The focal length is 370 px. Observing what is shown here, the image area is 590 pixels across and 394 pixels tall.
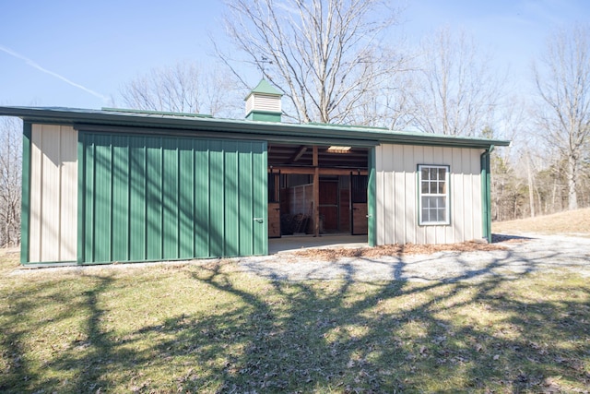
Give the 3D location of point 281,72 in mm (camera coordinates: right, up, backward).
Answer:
(-767, 7140, -21109)

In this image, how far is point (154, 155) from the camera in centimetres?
709

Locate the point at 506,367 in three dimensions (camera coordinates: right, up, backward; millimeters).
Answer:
(1606, -1295, -2793)

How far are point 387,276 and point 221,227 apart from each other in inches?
136

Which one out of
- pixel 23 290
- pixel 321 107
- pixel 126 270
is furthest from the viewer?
pixel 321 107

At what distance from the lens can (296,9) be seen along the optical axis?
790 inches

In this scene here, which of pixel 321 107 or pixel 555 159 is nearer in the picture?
pixel 321 107

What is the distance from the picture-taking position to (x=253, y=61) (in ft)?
68.0

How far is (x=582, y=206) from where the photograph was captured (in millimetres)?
25094

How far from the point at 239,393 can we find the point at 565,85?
91.3 feet

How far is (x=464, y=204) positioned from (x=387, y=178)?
7.72 ft

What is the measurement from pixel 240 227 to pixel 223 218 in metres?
0.40

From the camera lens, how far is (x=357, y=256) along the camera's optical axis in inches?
306

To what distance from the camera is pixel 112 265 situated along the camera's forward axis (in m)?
6.68

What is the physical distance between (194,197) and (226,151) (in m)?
1.14

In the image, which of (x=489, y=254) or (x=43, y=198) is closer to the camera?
(x=43, y=198)

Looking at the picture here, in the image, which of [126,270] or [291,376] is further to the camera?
[126,270]

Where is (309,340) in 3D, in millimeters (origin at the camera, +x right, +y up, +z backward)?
(131, -1308, -3367)

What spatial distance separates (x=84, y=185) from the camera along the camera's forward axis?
21.7 feet

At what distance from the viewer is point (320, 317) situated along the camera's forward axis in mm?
3924

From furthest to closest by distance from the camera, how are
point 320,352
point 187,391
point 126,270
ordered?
point 126,270 > point 320,352 > point 187,391

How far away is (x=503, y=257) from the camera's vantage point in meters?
7.31

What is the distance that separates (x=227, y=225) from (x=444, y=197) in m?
5.60
